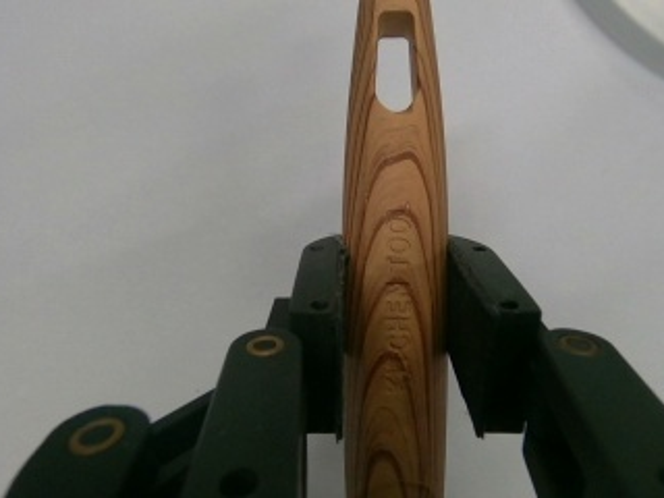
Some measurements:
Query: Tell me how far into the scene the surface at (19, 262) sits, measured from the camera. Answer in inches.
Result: about 6.1 inches
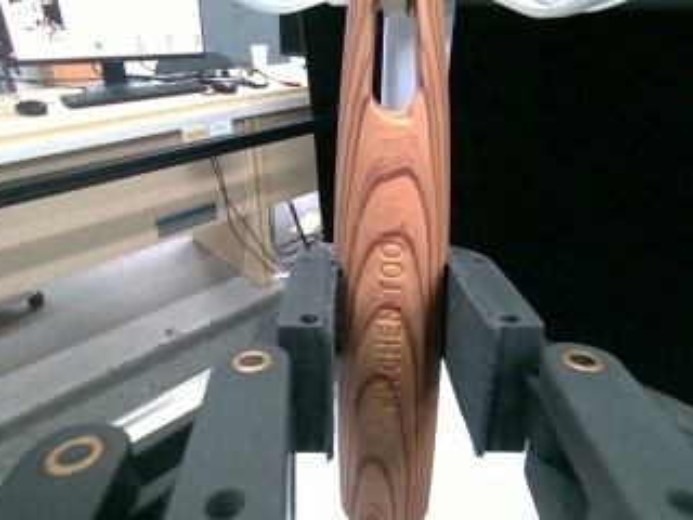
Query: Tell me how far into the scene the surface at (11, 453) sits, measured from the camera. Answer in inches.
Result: about 45.1 inches
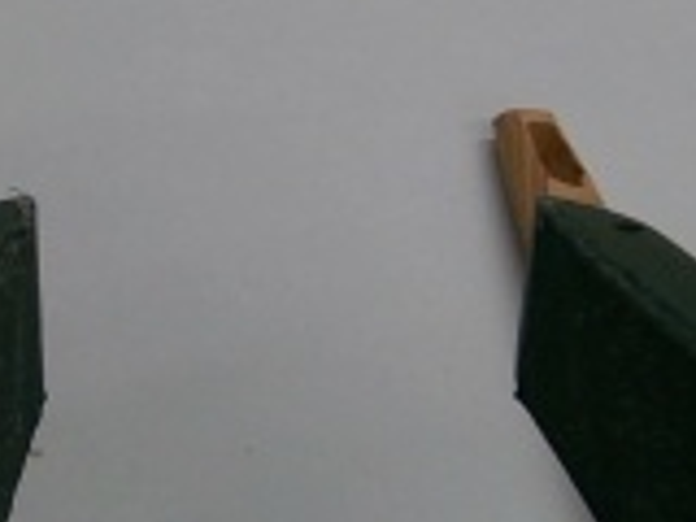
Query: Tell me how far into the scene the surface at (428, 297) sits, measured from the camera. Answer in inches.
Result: about 8.2 inches
